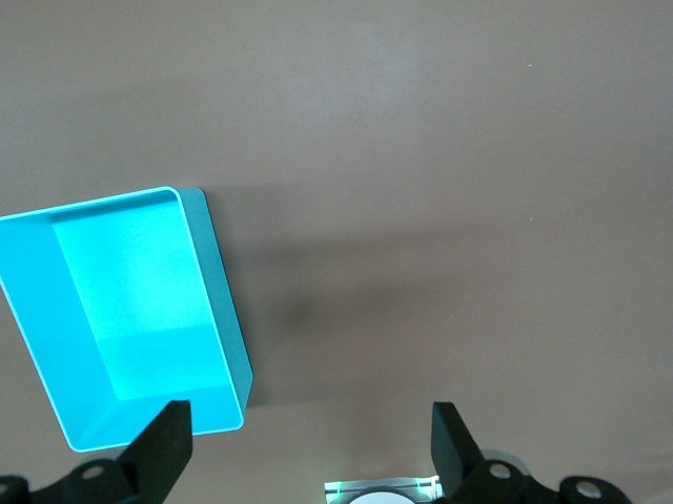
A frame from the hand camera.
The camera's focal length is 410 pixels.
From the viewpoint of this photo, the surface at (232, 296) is 58.6 cm away.
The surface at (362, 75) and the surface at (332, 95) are 4.3 cm apart.
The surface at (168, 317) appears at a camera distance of 59.1 cm.
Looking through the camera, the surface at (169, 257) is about 56.4 cm away.
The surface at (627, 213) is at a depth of 54.2 cm.
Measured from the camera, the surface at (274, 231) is 55.7 cm away.
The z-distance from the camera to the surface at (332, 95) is 50.4 cm.
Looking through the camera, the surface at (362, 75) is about 49.7 cm away.
